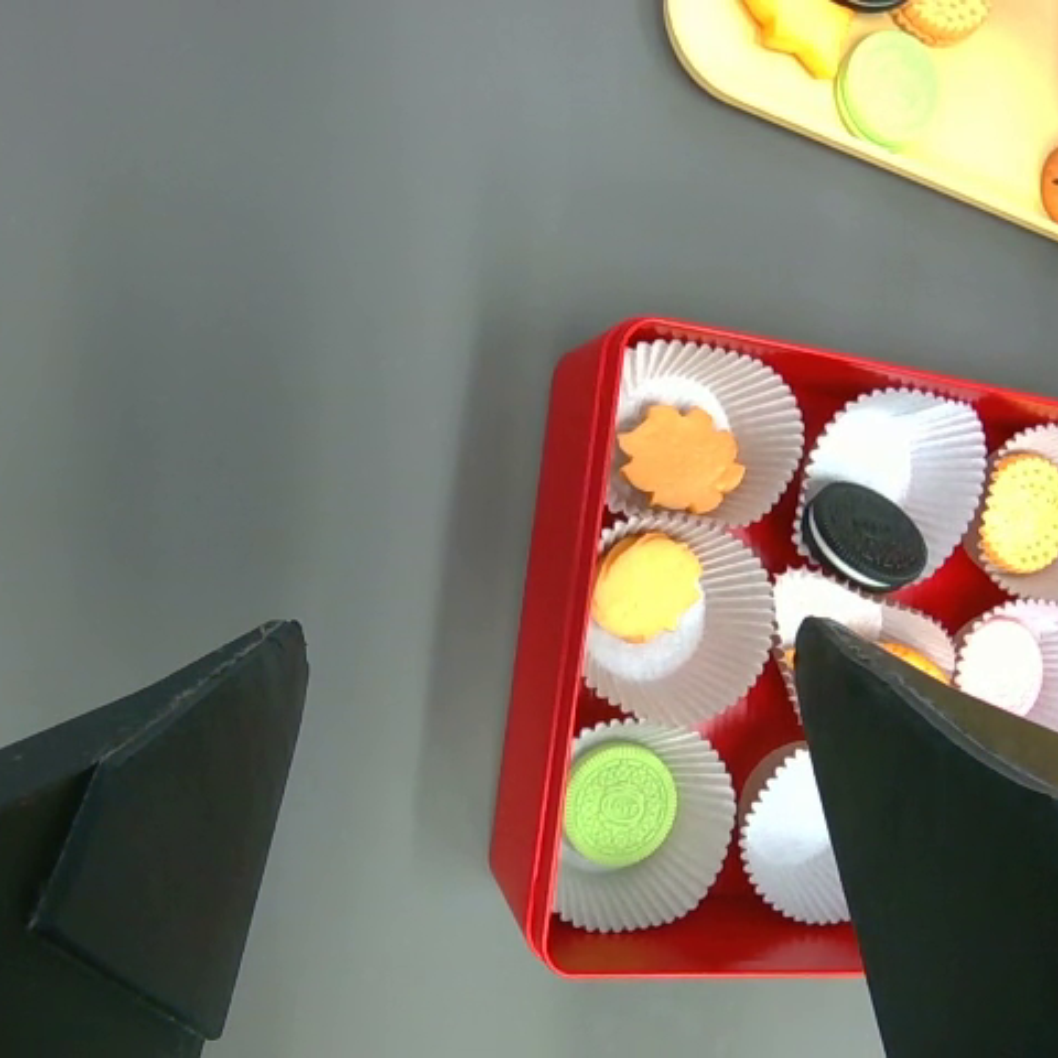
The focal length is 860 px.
Input: To move the view from the green disc located at (620, 803) over to the black disc located at (865, 536), should the camera pan right or left?
Output: right
Input: If y coordinates were measured upward from the bottom edge of the photo, which of the green disc located at (620, 803) or the black disc located at (865, 536) would have the larger y?
Output: the black disc
